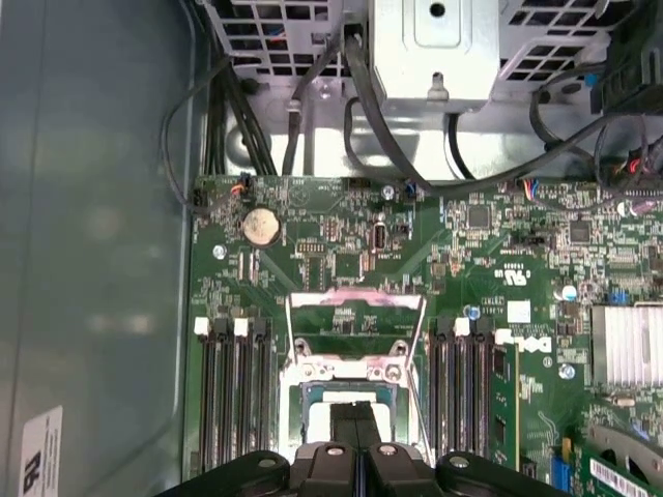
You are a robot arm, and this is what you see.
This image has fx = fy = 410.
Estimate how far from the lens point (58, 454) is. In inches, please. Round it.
5
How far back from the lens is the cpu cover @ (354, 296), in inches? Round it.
9
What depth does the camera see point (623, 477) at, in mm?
176
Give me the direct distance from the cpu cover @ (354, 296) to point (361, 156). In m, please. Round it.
0.09
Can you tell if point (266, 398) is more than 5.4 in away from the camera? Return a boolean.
true
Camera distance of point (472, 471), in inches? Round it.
4
